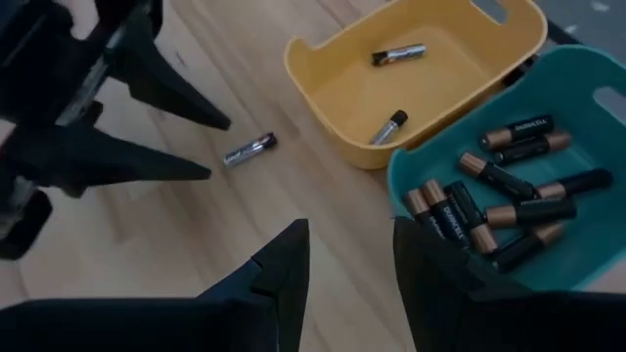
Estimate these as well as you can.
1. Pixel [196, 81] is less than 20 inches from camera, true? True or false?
true
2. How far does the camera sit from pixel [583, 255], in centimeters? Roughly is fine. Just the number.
16
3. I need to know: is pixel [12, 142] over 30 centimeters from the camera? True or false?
false
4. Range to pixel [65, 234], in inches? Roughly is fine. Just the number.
10
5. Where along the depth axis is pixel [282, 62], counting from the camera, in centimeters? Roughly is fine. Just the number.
28
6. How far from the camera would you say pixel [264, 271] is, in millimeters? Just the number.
69
